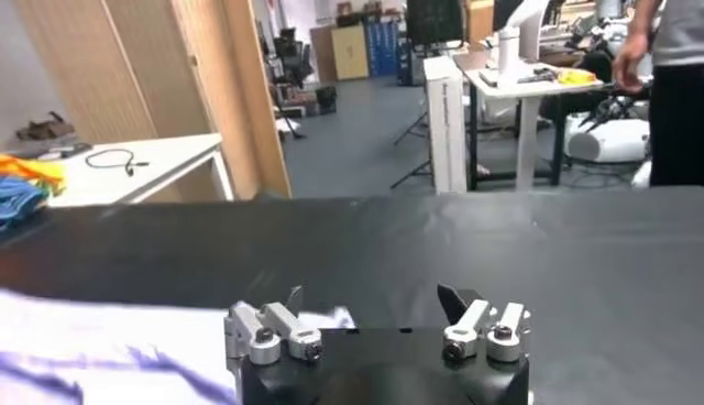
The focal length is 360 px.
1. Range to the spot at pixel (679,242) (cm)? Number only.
42.6
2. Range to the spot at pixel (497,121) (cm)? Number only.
348.6
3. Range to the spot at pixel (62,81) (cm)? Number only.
219.4
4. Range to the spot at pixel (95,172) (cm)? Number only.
111.8
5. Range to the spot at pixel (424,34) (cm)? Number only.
201.6
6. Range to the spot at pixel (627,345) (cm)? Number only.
31.7
